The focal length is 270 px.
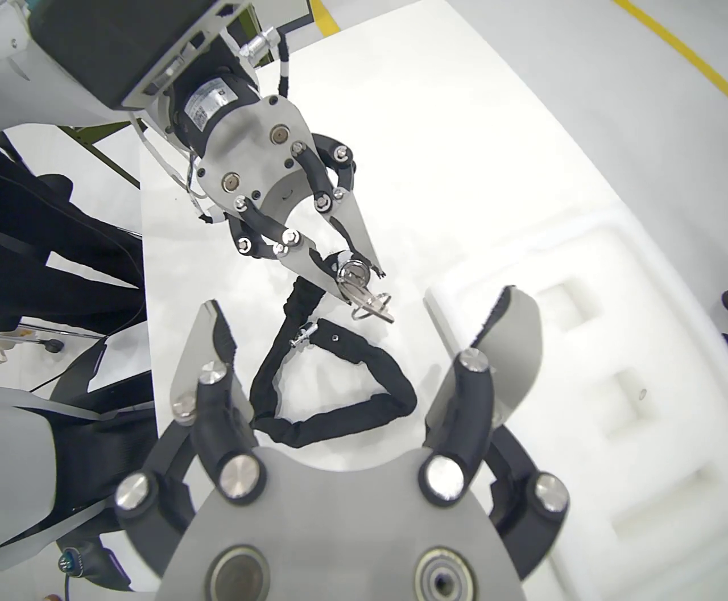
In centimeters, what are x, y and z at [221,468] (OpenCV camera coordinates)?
(-3.0, 4.1, 6.3)

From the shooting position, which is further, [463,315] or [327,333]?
[327,333]

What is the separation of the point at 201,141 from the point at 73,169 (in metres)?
2.187

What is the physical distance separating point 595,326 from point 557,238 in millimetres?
87

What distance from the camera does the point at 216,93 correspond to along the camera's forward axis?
0.151m

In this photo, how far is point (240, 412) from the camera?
0.265ft

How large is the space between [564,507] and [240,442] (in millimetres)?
83

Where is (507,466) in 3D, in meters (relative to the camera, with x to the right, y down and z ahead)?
(0.046, 0.050, 0.076)

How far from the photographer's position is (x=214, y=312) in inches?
4.14

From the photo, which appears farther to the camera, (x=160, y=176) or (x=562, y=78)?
(x=562, y=78)

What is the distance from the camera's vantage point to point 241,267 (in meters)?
0.358

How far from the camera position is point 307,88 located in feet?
1.397

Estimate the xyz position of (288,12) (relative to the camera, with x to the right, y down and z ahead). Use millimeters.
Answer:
(-350, -1672, 1492)

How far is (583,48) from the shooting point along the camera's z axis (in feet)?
3.626

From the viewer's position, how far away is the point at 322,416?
0.270 meters

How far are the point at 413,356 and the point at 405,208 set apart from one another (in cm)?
17.6

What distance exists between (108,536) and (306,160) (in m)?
0.804

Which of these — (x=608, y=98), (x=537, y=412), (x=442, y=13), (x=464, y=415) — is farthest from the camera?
(x=608, y=98)

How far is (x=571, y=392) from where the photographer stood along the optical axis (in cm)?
21.5

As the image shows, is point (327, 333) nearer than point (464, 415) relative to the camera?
No

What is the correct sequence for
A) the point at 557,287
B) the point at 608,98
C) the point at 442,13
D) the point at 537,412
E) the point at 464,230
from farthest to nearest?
1. the point at 608,98
2. the point at 442,13
3. the point at 464,230
4. the point at 557,287
5. the point at 537,412

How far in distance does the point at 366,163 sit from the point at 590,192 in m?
0.268

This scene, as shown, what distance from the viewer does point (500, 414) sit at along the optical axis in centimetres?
7.7
